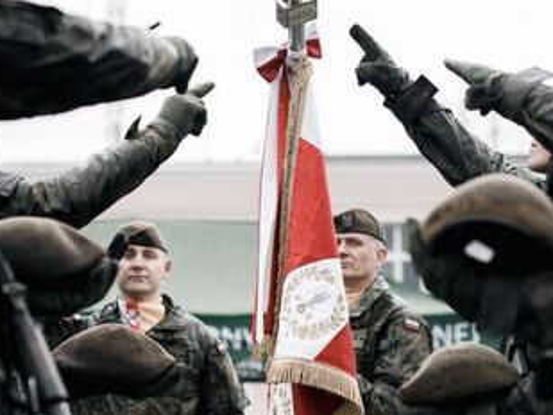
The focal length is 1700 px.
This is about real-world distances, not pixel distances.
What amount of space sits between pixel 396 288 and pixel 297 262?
13.3m

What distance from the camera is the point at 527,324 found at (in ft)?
13.9

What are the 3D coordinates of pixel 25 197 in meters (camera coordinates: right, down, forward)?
(-1.12, -0.04, 7.62)

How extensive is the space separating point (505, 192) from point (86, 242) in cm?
135

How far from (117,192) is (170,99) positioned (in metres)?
0.46

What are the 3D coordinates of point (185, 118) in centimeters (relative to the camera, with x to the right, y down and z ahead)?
(-39, -38, 720)

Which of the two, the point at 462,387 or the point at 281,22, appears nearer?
the point at 462,387

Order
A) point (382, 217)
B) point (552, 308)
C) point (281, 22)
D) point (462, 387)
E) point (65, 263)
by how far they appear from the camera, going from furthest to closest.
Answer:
point (382, 217)
point (281, 22)
point (462, 387)
point (65, 263)
point (552, 308)

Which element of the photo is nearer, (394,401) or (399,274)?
(394,401)

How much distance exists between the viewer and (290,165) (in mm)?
9294

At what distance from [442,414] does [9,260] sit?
213cm

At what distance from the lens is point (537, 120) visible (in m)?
5.90

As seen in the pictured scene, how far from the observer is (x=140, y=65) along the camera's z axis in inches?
185

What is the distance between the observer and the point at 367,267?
1023 cm

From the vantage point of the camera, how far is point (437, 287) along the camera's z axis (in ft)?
14.6

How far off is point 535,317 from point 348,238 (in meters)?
6.14

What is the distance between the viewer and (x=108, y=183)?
723cm

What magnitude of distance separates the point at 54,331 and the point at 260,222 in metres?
1.31

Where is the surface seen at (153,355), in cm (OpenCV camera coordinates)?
(-43, 52, 595)

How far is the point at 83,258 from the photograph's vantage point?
500cm

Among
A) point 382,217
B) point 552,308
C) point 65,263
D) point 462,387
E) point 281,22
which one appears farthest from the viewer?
point 382,217

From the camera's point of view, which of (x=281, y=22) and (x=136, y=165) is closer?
(x=136, y=165)

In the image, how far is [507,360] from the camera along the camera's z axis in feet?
21.7
